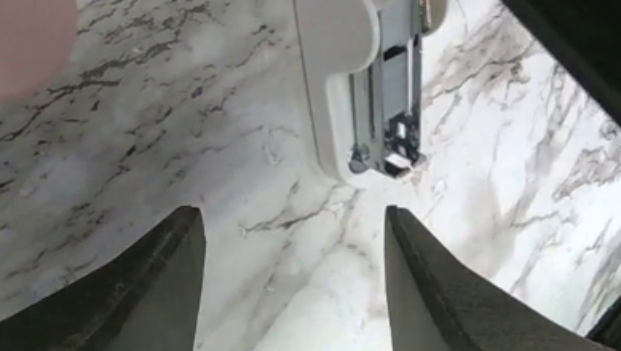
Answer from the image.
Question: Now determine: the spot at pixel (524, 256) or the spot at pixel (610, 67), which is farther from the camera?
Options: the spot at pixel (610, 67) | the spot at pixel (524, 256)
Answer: the spot at pixel (524, 256)

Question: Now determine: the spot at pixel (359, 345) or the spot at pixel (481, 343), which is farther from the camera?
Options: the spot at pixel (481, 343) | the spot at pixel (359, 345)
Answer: the spot at pixel (359, 345)

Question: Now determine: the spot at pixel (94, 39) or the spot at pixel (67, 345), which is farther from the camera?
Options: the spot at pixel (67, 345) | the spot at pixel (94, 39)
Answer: the spot at pixel (94, 39)

